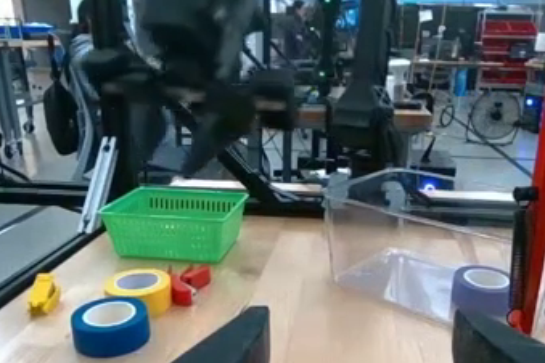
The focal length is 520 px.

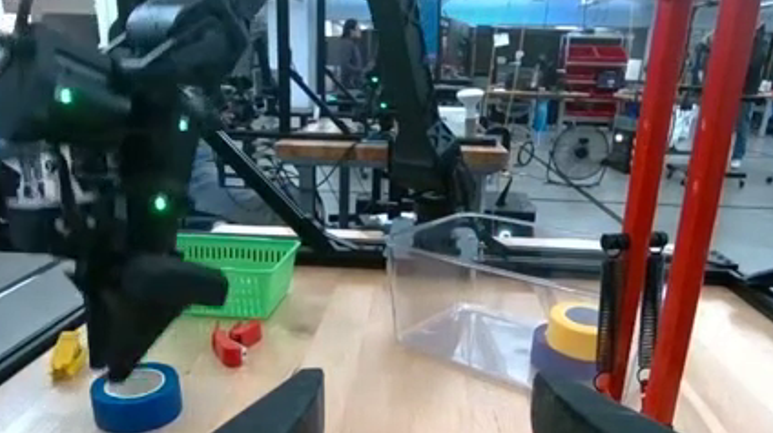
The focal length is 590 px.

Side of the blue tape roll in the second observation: left.
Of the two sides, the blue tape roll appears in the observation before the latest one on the left.
